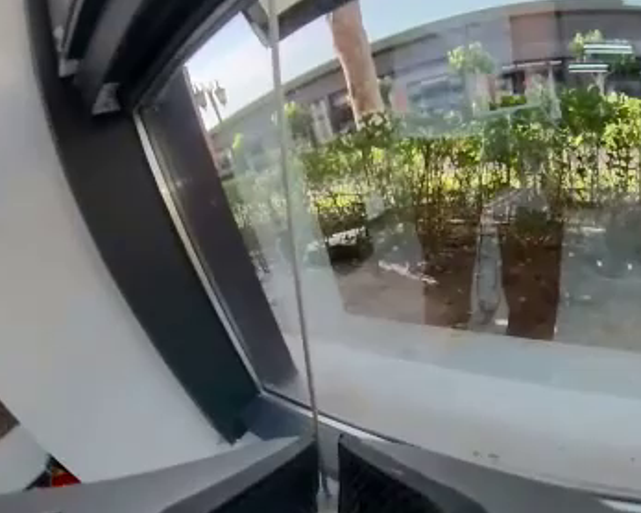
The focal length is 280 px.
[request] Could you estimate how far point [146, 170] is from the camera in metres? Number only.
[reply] 0.391
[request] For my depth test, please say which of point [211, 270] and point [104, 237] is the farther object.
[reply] point [211, 270]
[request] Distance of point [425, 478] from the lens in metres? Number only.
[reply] 0.059
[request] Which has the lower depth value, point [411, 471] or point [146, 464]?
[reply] point [411, 471]
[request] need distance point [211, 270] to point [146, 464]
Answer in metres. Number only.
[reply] 0.391
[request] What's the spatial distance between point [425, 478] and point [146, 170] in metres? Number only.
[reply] 0.484
